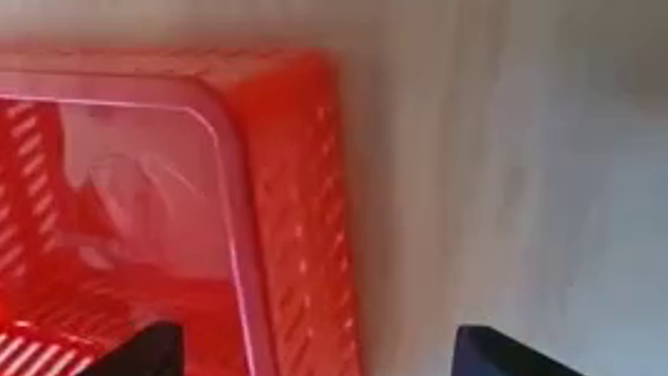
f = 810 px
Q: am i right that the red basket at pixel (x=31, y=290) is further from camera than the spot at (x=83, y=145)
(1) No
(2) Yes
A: 2
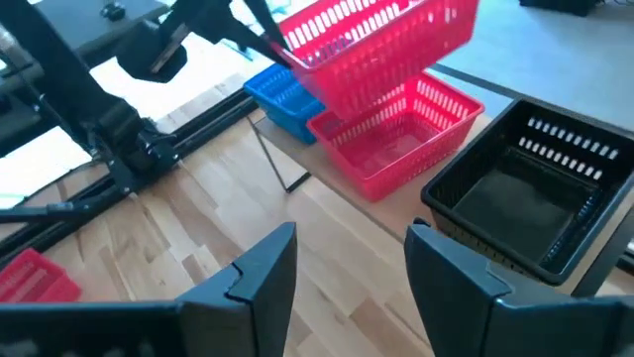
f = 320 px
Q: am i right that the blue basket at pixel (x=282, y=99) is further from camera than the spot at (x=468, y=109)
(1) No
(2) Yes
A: 2
